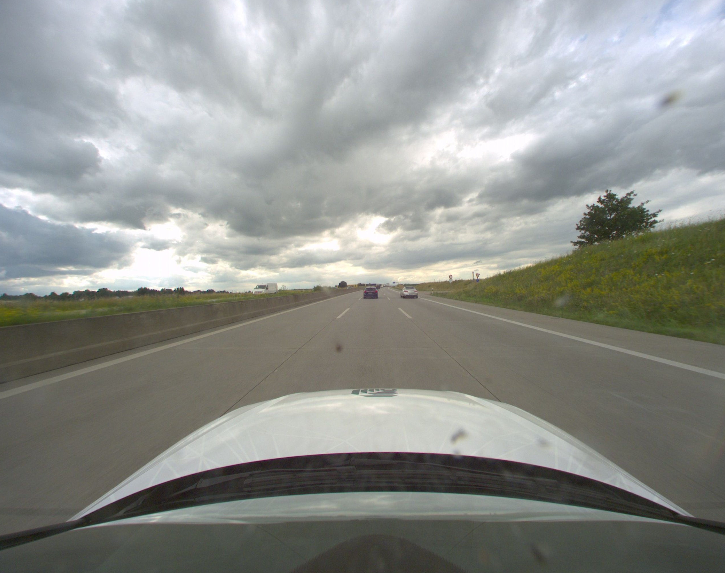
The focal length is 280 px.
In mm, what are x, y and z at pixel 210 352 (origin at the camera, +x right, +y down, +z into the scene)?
(-3669, 1566, 6859)

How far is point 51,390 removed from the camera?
448 centimetres

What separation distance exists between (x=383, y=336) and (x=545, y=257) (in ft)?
94.1

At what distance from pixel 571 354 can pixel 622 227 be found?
3036 centimetres

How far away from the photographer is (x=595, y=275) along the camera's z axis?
18.7m

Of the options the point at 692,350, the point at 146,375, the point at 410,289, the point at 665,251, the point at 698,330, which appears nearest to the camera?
the point at 146,375

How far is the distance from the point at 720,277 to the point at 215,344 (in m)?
19.0

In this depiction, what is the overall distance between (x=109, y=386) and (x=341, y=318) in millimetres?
9490

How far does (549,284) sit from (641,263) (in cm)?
572

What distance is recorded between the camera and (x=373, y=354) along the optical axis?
6.29m

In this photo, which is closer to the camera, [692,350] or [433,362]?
[433,362]

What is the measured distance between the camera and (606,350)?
6085 millimetres

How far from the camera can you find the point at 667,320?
10.7 m

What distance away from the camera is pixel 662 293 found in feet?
39.5

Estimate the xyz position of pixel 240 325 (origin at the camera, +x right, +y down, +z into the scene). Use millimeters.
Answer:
(-5050, 1582, 11688)

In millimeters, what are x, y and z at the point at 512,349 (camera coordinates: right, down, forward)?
(3478, 1447, 6348)

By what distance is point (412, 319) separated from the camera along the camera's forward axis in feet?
41.0

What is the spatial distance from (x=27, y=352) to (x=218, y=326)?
19.7ft

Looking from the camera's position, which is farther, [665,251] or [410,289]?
[410,289]

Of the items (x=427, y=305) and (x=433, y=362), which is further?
(x=427, y=305)

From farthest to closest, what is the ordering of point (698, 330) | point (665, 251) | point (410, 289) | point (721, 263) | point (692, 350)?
point (410, 289) > point (665, 251) > point (721, 263) > point (698, 330) > point (692, 350)

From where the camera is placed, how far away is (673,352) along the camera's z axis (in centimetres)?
576

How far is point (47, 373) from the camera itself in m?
5.37
